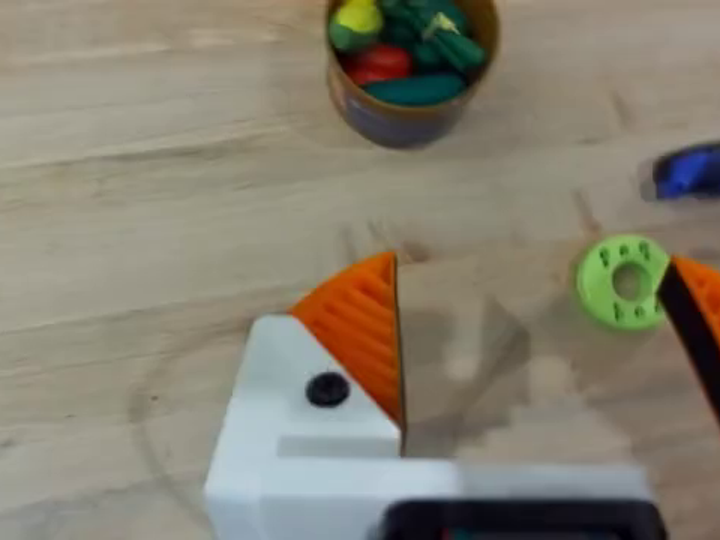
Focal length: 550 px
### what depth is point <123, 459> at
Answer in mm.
444 mm

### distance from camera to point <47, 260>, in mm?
469 mm

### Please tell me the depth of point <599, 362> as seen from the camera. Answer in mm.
469 mm

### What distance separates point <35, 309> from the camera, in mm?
462 mm

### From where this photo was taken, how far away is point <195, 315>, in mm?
466 mm

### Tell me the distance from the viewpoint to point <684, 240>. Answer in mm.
494 mm

